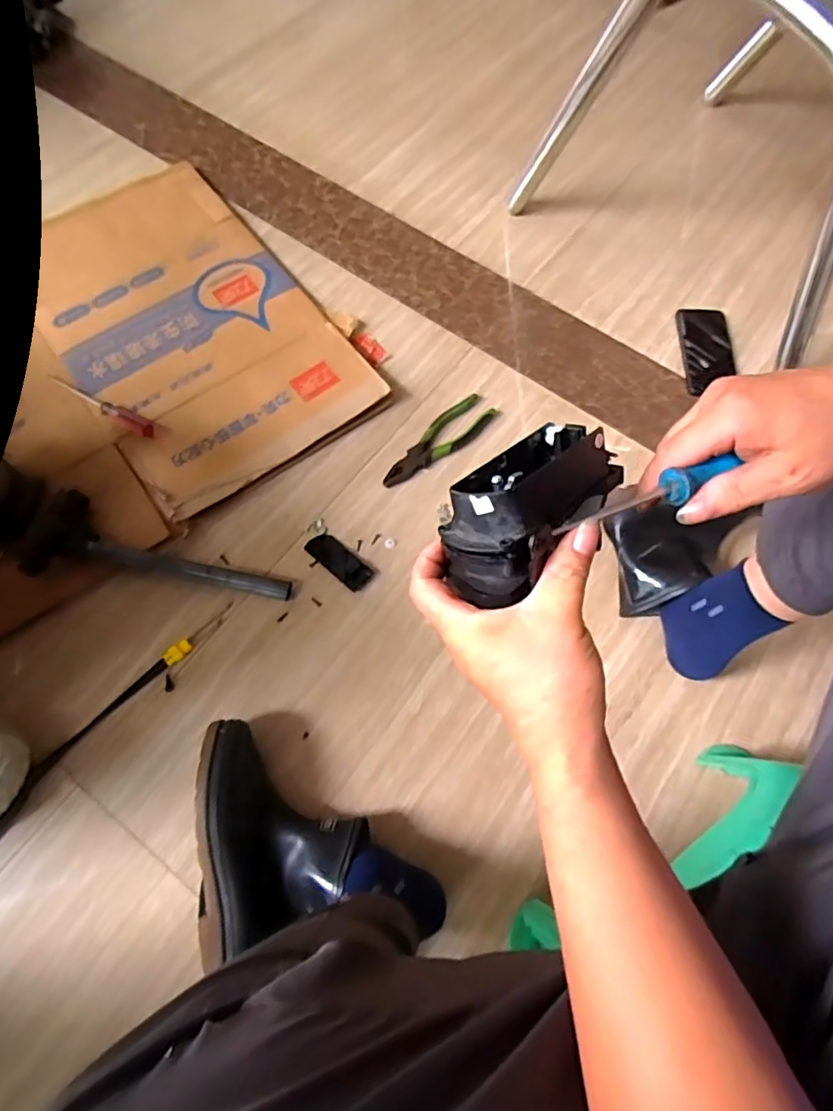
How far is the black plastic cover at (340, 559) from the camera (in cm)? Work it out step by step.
Edge pixels: (311, 538), (368, 584)
Physical span across the line of sight ≈ 9.7 cm
Span in the image = √((368 − 311)² + (584 − 538)²) = 73 px
Focal length ≈ 560 px
Distance = focal length × physical span / span in the image = 560 × 9.7 / 73 = 74.4 cm
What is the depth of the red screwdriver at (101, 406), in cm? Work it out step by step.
Edge pixels: (53, 379), (156, 433)
Physical span across the line of sight ≈ 16.6 cm
Span in the image = √((156 − 53)² + (433 − 379)²) = 116 px
Distance = focal length × physical span / span in the image = 560 × 16.6 / 116 = 80.1 cm
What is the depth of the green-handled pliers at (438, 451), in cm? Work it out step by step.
Edge pixels: (388, 489), (489, 409)
Physical span across the line of sight ≈ 18.6 cm
Span in the image = √((489 − 388)² + (489 − 409)²) = 129 px
Distance = focal length × physical span / span in the image = 560 × 18.6 / 129 = 80.7 cm
